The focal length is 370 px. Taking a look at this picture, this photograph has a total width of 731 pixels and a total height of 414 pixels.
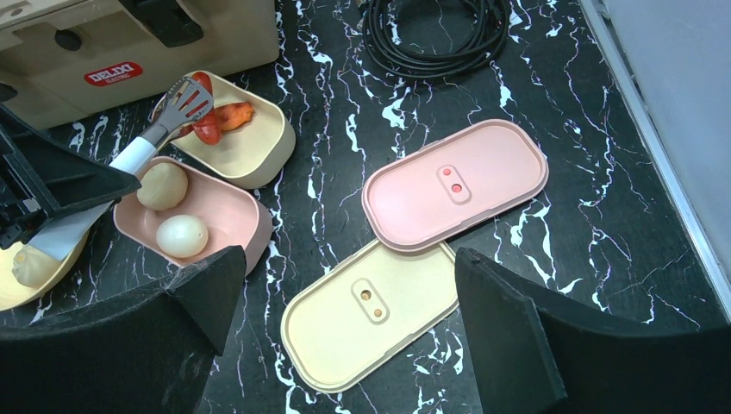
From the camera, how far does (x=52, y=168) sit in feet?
0.91

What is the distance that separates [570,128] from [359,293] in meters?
0.28

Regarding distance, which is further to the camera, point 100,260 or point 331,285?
point 100,260

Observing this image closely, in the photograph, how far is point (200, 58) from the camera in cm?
47.4

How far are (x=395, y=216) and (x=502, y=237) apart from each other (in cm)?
10.8

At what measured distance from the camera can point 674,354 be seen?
46 mm

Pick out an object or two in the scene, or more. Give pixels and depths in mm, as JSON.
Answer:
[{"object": "pink lid", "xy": [500, 163], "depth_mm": 384}, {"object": "cream lid", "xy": [371, 336], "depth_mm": 356}]

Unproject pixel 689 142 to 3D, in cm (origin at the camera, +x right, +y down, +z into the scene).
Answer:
(31.3, -6.6, 35.8)

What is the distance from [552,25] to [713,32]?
0.15 m

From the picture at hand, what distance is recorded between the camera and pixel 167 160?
44.0cm

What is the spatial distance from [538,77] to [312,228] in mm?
303

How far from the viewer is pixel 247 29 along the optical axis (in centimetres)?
44.4

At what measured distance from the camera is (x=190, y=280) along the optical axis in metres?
0.10

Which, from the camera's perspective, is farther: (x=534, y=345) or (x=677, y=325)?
(x=677, y=325)

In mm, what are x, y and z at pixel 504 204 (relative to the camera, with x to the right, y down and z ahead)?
(135, -6, 363)

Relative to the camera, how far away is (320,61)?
0.49 meters

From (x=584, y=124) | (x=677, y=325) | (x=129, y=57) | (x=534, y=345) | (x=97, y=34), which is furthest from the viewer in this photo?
(x=129, y=57)

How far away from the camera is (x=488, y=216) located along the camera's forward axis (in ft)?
1.19
